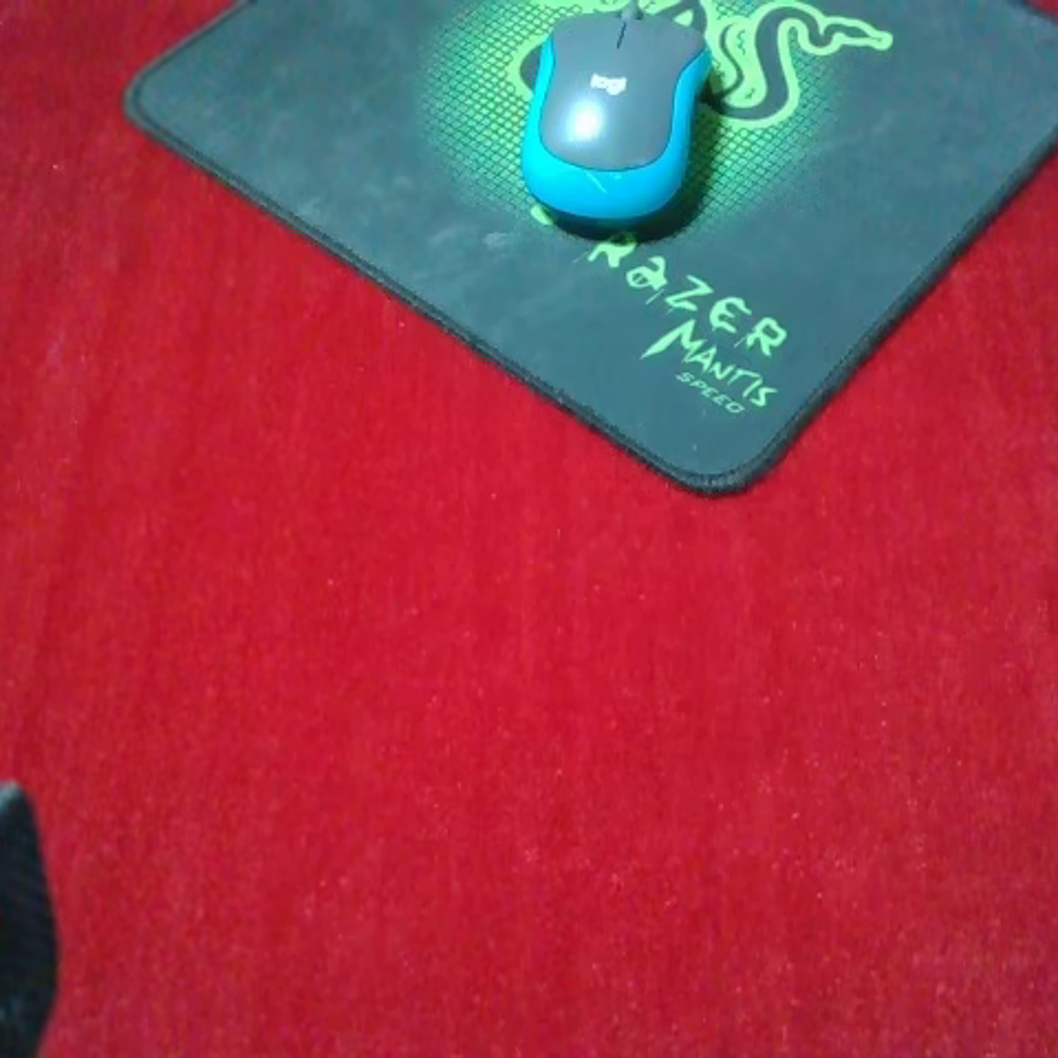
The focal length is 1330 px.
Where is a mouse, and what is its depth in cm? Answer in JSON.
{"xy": [611, 122], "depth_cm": 42.5}
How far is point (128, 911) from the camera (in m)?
0.104
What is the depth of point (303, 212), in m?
0.452
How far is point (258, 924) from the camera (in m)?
0.337
